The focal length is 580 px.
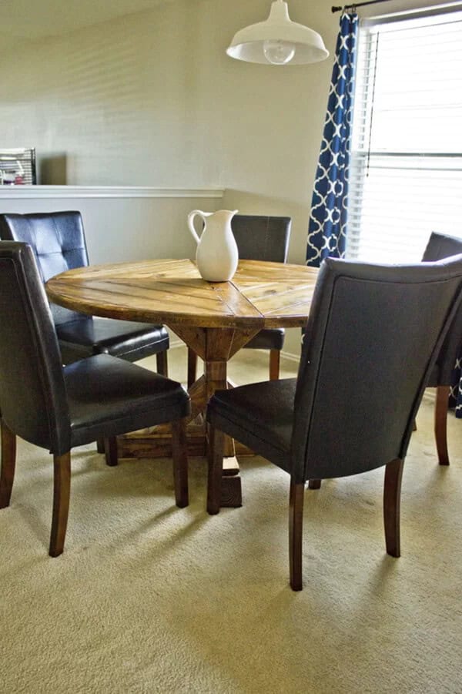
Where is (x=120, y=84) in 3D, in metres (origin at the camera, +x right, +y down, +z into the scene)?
(-0.87, -2.07, 4.57)

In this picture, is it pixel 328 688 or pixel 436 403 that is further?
pixel 436 403

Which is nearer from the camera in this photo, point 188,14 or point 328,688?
point 328,688

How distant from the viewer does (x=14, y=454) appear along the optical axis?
1931 millimetres

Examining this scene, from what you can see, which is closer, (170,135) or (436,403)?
(436,403)

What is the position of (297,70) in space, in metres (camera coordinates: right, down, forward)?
(0.39, -1.62, 3.41)

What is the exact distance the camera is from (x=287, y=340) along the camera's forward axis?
381 cm

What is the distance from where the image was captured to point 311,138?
343cm

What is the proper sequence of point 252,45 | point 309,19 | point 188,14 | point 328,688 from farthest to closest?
point 188,14, point 309,19, point 252,45, point 328,688

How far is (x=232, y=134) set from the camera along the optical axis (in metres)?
3.84

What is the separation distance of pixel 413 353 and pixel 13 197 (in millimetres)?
2258

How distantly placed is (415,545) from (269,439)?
660 mm

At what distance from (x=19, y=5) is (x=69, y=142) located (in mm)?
1098

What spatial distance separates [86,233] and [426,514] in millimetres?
2393

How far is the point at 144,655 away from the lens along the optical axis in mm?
1381

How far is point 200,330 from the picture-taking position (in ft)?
6.78

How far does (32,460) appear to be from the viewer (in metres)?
2.32

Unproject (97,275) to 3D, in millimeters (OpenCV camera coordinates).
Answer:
(-522, -280, 2266)

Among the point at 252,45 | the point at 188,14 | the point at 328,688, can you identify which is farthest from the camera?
the point at 188,14

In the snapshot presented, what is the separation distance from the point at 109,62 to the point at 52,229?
2711 millimetres

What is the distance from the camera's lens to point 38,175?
5.55 m

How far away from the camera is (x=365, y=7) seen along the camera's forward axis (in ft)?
9.89

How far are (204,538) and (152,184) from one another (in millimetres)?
3290
